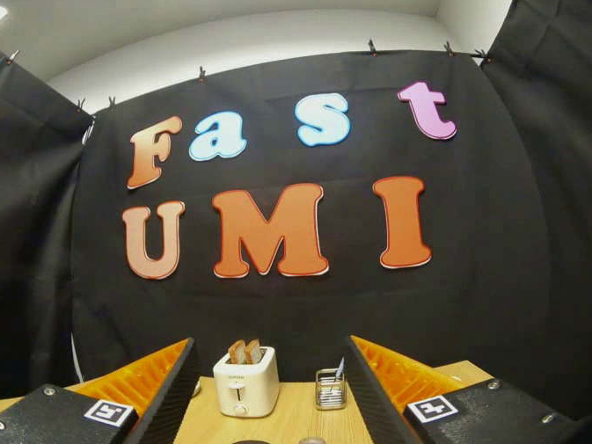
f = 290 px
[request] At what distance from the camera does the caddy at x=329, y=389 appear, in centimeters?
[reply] ~55.0 centimeters
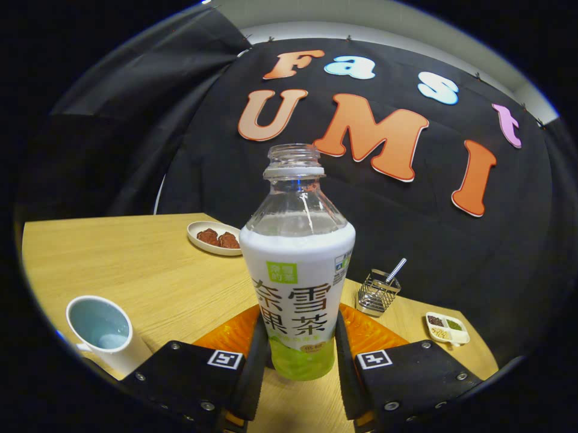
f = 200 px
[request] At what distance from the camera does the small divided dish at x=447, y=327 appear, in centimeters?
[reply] ~28.5 centimeters
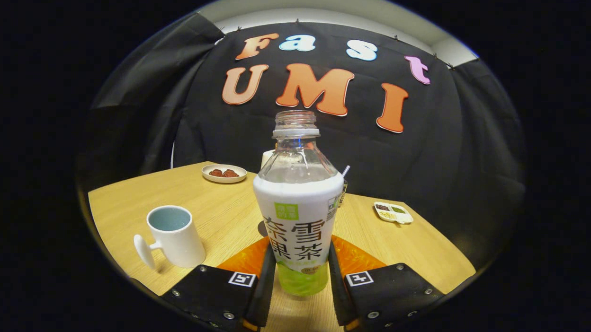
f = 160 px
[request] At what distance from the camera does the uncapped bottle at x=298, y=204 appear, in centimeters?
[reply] ~7.6 centimeters
